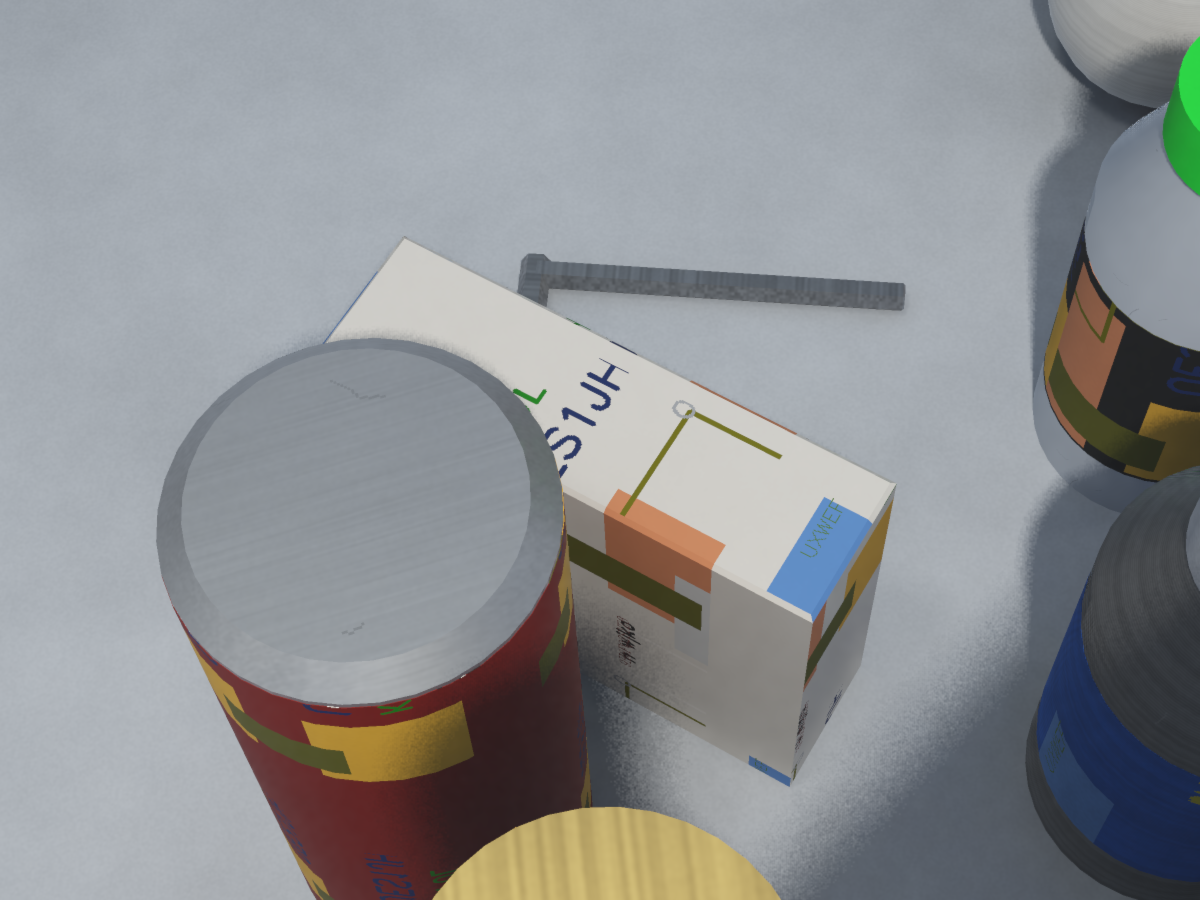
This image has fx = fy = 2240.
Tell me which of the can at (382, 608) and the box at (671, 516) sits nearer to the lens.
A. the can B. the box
A
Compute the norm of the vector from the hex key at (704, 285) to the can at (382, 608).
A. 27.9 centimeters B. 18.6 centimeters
B
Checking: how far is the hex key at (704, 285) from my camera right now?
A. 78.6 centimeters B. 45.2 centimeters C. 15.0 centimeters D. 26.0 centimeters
B
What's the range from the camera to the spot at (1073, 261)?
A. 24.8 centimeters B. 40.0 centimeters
B
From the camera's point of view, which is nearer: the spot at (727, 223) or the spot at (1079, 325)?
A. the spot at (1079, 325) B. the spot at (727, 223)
A
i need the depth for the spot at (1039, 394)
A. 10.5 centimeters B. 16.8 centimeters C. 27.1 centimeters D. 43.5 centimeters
D
